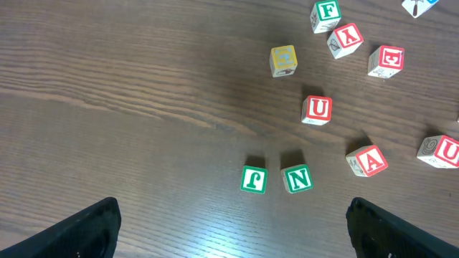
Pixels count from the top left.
[INFO] width (the green-edged cube at (255, 174)) (centimetres): 3.0
[INFO] object width the yellow-faced cube at (282, 58) (centimetres): 3.5
